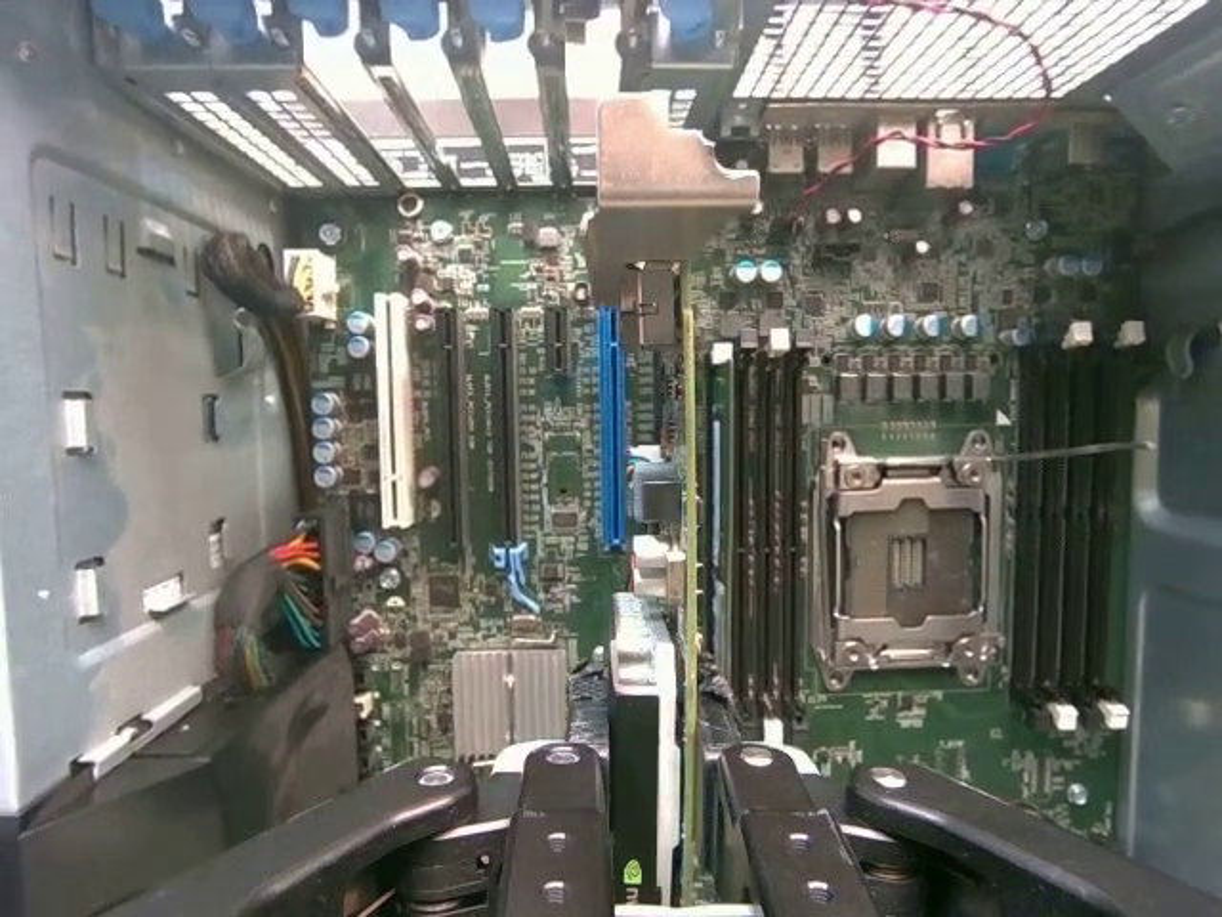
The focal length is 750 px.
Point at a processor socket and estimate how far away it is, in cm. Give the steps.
Pixel: (905, 562)
Edges: (906, 457), (906, 667)
Apparent size = 667 − 457 = 210 px
Physical size ≈ 8.3 cm
Distance = focal length × physical size / apparent size = 750 × 8.3 / 210 = 29.6 cm
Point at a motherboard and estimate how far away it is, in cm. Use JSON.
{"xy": [913, 348], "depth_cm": 29.0}
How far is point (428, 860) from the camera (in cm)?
9.2
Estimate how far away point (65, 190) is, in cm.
16.7
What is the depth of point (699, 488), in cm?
29.2
